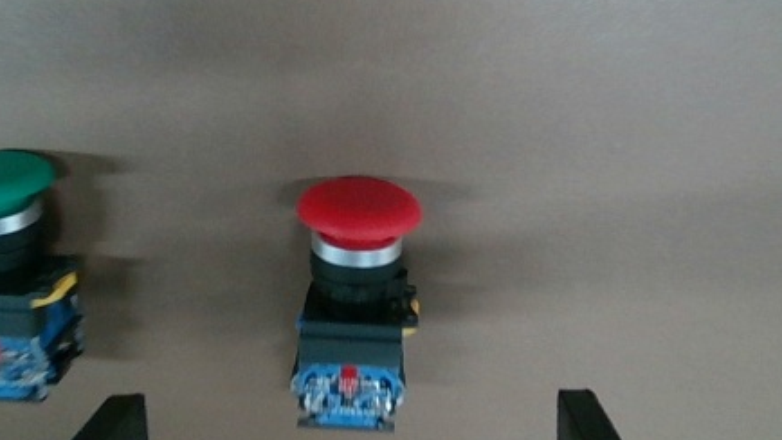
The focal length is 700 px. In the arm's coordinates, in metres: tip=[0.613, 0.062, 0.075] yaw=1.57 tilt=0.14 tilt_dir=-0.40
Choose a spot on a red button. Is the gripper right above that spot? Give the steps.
Red button: pixel (355, 211)
Where the gripper would land: (371, 300)
Offset right in the image ≈ -0.004 m
Offset up in the image ≈ 0.029 m
Image right, in the arm's axes = (cos(yaw), sin(yaw)) = (cos(1.57), sin(1.57)) = (0.001, 1.000)
Image up, in the arm's axes = (-sin(yaw), cos(yaw)) = (-1.000, 0.001)
Move = offset right · image right + offset up · image up = -0.004 · (0.001, 1.000) + 0.029 · (-1.000, 0.001) = (-0.029, -0.004) m
New position = tip + move = (0.613, 0.062) + (-0.029, -0.004) = (0.584, 0.058) m
Distance to move = √((-0.029)² + (-0.004)²) = 0.029 m
Lined up (within 0.02 m)? 0.029 ≥ 0.02, so no
